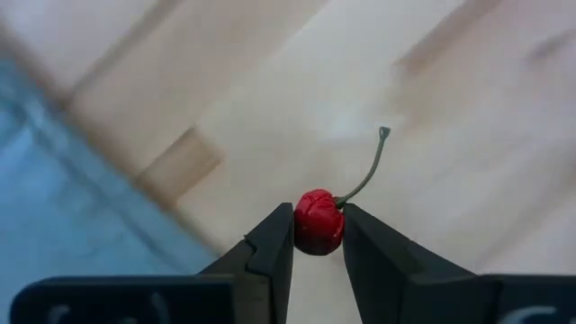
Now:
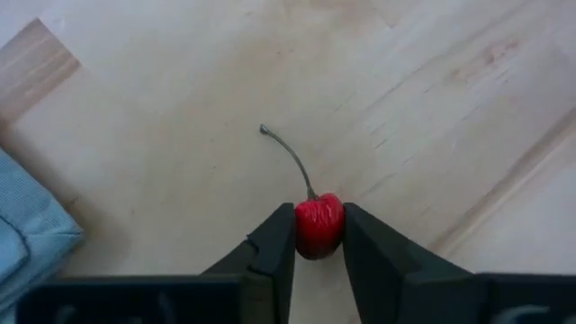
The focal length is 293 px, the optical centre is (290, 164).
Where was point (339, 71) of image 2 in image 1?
[405, 159]
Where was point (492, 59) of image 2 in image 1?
[511, 148]
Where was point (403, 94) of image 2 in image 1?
[448, 174]
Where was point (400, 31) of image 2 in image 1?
[449, 130]
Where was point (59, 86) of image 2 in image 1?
[207, 175]
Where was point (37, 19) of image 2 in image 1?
[192, 127]
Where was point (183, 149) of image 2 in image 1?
hidden
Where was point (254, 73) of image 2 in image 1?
[346, 162]
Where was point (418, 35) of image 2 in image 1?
[461, 132]
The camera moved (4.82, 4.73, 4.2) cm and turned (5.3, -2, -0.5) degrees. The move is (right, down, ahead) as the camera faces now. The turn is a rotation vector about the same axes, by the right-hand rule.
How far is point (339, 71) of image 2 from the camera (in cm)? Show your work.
Same point in image 1: (405, 159)
Lens distortion: small
Without the rotation = (405, 159) rotated by (-5.3, 2, 0.5) degrees = (417, 187)
Parallax in y = 187 - 71 = 116 px
Pixels from centre = 187 - 164 = 23 px
Depth = (focal length * move down - pixels from centre * move ahead) / parallax = (293 * 4.73 - 23 * 4.2) / 116 = (1385.89 - 96.6) / 116 = 1289.29 / 116 = 11.1 cm
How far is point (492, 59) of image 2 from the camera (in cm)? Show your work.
Same point in image 1: (511, 148)
Lens distortion: small
Without the rotation = (511, 148) rotated by (-5.3, 2, 0.5) degrees = (527, 177)
Parallax in y = 177 - 59 = 118 px
Pixels from centre = 177 - 164 = 13 px
Depth = (focal length * move down - pixels from centre * move ahead) / parallax = (293 * 4.73 - 13 * 4.2) / 118 = (1385.89 - 54.6) / 118 = 1331.29 / 118 = 11.3 cm
